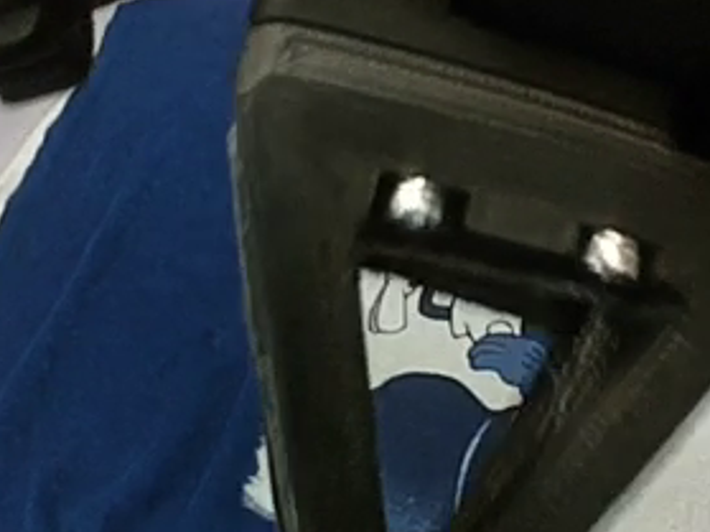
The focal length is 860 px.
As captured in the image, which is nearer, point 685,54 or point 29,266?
point 685,54

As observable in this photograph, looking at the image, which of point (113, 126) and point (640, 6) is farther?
point (113, 126)

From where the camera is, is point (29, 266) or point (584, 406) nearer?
point (584, 406)

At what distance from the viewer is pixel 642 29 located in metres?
0.074

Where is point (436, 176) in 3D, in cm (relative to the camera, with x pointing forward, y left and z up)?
(8.1, -0.8, 0.9)

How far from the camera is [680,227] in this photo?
0.083m

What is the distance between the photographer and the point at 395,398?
29.6 cm

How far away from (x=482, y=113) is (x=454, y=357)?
0.222m

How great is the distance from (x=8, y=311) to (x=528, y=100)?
0.407 meters

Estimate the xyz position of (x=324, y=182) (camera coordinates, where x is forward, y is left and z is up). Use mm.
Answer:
(81, 3, 8)

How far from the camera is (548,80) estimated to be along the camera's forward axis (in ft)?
0.263

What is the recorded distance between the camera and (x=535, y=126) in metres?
0.080

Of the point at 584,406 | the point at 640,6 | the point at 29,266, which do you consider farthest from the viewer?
the point at 29,266

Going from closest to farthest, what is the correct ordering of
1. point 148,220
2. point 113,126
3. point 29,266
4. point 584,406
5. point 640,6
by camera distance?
point 640,6
point 584,406
point 148,220
point 29,266
point 113,126

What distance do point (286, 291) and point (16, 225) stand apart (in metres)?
0.436

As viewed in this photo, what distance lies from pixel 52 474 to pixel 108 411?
38mm

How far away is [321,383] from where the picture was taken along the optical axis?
0.284ft

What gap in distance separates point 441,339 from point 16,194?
313 mm

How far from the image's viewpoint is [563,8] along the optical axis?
7.4 centimetres

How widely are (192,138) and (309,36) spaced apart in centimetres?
36.7

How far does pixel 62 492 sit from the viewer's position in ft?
1.120

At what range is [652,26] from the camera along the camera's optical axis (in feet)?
0.239

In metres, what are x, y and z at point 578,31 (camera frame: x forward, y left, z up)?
(0.077, -0.021, 0.022)
